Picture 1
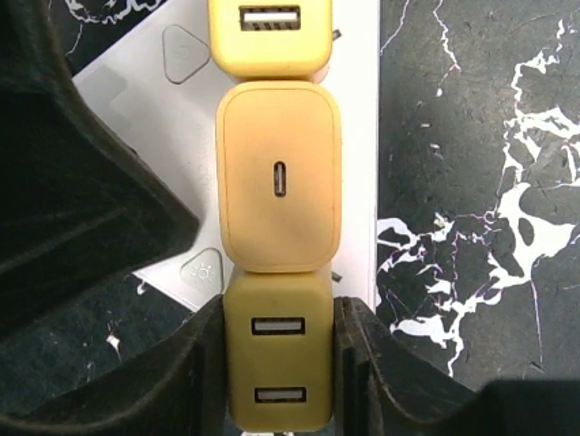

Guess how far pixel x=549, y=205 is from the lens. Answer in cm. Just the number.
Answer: 17.7
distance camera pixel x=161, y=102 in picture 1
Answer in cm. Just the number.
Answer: 16.1
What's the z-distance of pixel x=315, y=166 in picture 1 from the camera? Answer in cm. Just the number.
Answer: 11.9
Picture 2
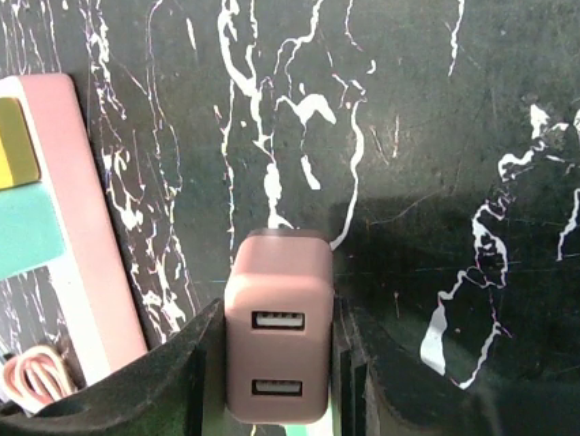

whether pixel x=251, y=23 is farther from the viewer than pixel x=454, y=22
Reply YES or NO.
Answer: YES.
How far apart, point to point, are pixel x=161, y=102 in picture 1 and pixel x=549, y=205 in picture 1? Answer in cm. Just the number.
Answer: 13.0
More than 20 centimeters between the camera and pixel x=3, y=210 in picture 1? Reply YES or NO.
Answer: NO.
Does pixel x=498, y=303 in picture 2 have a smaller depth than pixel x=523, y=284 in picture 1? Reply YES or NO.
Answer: YES.
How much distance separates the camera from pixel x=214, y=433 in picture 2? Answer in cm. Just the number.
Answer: 12.7
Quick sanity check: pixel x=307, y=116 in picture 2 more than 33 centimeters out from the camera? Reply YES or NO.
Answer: NO.
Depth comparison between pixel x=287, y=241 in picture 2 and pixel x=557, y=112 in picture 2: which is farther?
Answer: pixel x=287, y=241 in picture 2
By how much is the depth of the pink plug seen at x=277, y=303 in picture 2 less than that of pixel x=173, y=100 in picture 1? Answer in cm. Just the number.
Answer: 3.7
